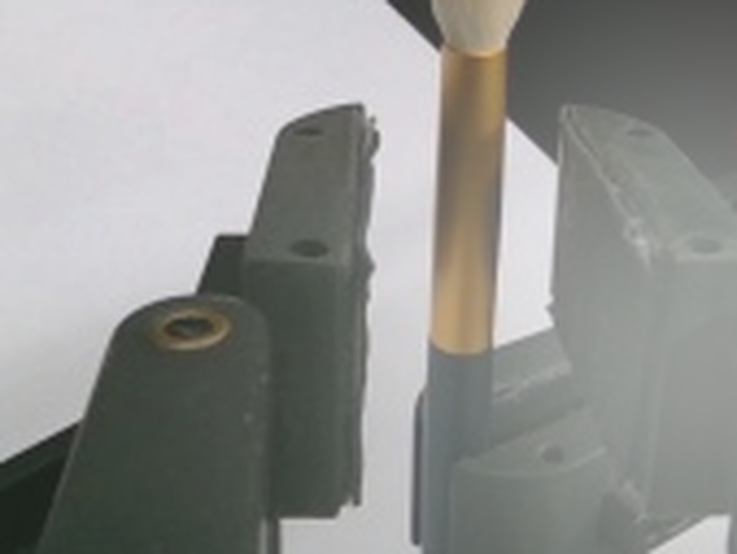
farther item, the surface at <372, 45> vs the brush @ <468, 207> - The surface at <372, 45>.
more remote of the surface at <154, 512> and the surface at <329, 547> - The surface at <329, 547>.
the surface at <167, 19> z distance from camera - 41 cm.
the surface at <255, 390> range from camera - 7 cm.
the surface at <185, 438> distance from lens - 6 cm.
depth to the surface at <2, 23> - 36 cm.
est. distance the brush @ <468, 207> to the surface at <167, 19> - 35 cm.
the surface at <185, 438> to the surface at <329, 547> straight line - 23 cm.
